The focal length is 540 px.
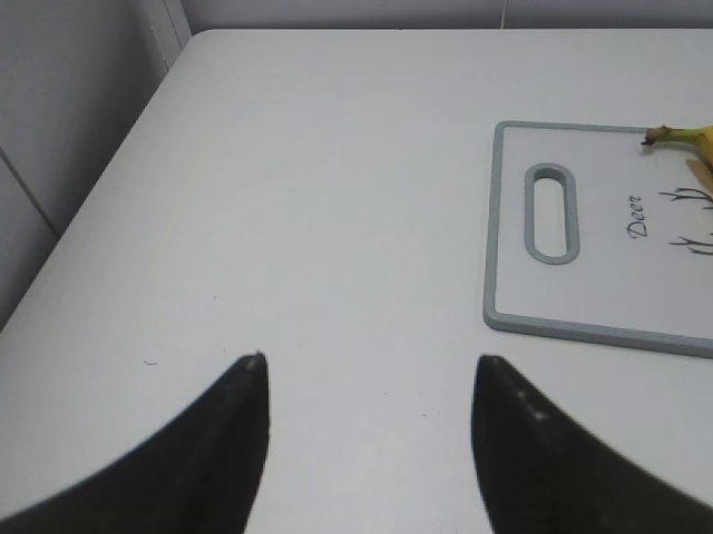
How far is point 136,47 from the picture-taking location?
64.5 centimetres

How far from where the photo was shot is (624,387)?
1.150 ft

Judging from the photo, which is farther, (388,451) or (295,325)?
(295,325)

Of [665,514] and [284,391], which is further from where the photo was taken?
[284,391]

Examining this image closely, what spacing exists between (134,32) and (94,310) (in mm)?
369

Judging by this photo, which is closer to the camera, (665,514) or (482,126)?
(665,514)

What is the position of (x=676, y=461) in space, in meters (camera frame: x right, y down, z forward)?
(0.184, 0.124, 0.319)

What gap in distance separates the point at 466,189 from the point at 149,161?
1.013ft

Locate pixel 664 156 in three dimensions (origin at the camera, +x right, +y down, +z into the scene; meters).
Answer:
(0.263, -0.078, 0.477)

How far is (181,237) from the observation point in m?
0.471

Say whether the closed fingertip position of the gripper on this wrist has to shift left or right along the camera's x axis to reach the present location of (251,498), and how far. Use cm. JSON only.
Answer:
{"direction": "left", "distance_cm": 2.3}

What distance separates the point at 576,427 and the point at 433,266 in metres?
0.339

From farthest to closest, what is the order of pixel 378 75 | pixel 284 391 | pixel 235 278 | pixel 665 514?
pixel 378 75 → pixel 235 278 → pixel 284 391 → pixel 665 514

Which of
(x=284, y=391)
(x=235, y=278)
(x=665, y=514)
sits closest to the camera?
(x=665, y=514)

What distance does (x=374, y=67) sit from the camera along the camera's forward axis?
0.615 meters

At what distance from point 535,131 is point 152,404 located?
39.8 centimetres

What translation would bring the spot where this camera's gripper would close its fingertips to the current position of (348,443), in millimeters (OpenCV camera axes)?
(-9, 90, 221)

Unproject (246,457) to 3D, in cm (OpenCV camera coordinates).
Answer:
(-2.1, 3.9, 10.1)

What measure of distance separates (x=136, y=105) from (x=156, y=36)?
0.324ft

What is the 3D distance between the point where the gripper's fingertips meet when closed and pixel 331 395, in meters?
0.253

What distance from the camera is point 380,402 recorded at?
357mm

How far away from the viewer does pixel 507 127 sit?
1.715 ft

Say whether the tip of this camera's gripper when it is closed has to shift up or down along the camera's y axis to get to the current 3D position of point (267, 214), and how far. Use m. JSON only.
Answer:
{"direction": "up", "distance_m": 0.061}

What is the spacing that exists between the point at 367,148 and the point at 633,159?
0.773ft

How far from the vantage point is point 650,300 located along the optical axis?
1.266ft

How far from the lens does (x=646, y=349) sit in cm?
36.8

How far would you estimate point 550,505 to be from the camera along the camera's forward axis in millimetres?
76
